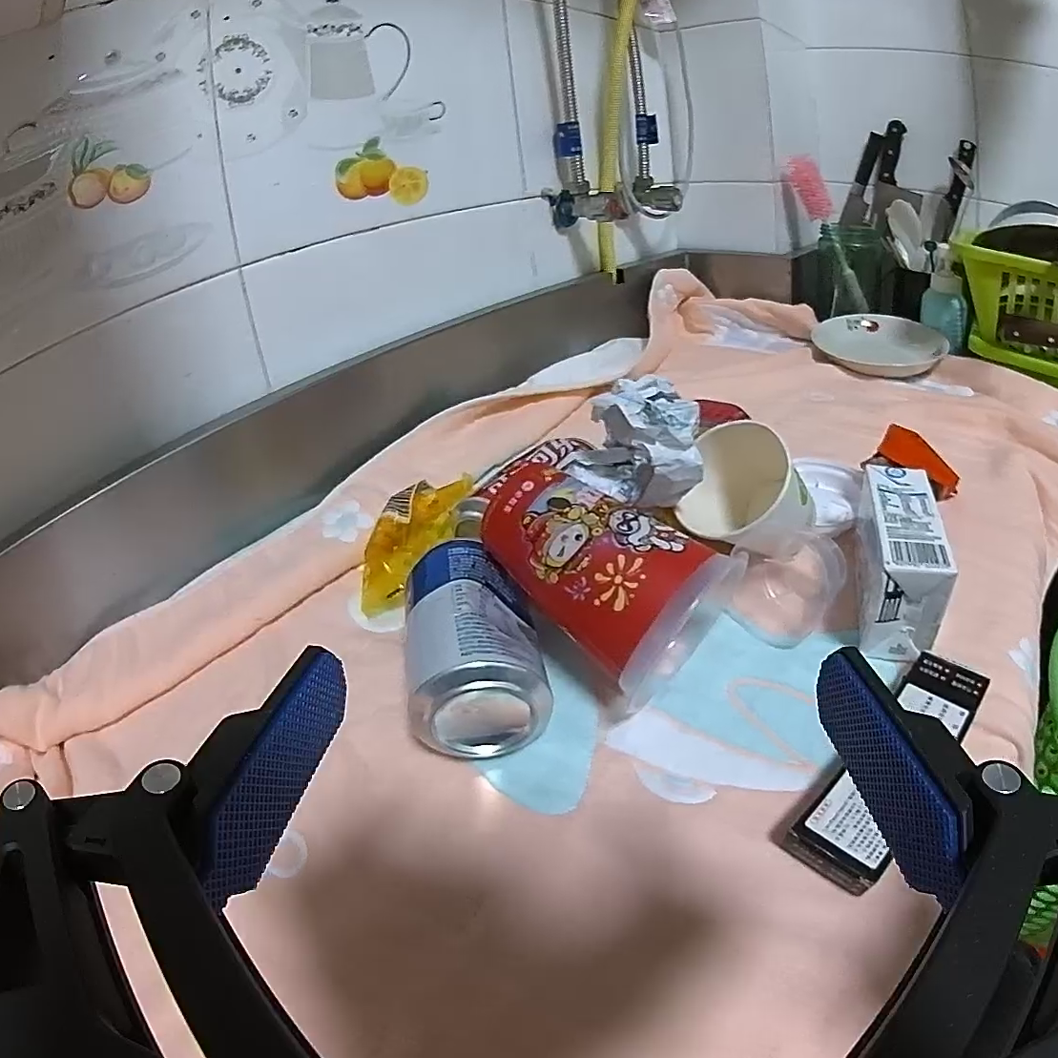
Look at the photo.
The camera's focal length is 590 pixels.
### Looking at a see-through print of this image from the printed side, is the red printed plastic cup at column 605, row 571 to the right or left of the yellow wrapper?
right

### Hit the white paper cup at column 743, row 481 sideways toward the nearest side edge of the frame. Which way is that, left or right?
right

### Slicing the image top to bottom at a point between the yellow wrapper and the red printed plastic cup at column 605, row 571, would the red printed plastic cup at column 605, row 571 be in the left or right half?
right

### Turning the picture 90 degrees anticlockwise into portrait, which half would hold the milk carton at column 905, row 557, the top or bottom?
top

